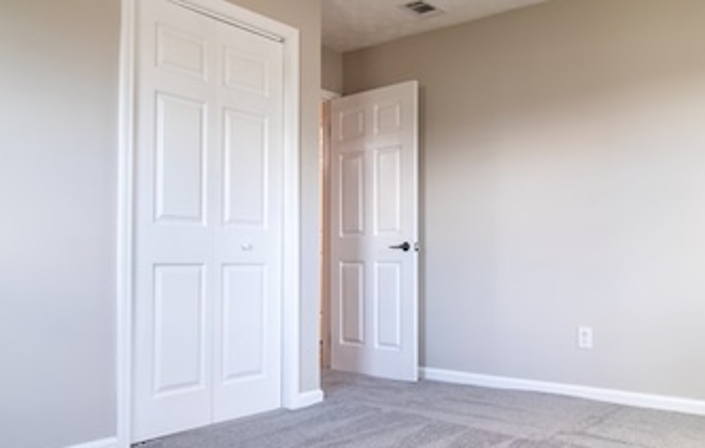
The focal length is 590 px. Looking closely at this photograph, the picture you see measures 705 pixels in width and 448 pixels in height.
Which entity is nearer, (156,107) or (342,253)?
(156,107)

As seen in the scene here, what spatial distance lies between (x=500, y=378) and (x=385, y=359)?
2.71 ft

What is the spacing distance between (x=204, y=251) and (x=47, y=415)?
99 centimetres

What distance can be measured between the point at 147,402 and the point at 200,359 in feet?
1.07

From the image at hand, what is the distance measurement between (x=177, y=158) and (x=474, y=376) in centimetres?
237

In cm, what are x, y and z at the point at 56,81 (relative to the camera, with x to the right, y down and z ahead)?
(-118, -56, 253)

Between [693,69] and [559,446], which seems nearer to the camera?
[559,446]

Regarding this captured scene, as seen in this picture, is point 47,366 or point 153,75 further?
point 153,75

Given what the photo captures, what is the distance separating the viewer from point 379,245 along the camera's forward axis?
4.28m

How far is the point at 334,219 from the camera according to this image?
462cm

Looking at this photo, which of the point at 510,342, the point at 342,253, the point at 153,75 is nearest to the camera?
the point at 153,75

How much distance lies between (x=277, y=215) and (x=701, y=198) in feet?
7.64

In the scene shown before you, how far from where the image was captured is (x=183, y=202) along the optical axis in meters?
2.95

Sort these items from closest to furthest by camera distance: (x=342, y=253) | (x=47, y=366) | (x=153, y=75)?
(x=47, y=366)
(x=153, y=75)
(x=342, y=253)

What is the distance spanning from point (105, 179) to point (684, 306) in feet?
9.82

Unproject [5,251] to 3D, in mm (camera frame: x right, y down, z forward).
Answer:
(-1293, 113, 2328)

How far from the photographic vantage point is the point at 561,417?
3.02m

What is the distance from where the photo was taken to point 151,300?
9.15ft

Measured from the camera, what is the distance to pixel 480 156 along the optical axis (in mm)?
4033

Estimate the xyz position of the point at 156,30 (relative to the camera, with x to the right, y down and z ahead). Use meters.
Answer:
(-0.90, -0.89, 2.90)

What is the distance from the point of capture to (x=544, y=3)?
3791 millimetres

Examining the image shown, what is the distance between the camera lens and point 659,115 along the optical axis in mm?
3286

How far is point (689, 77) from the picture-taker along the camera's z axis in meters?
3.20
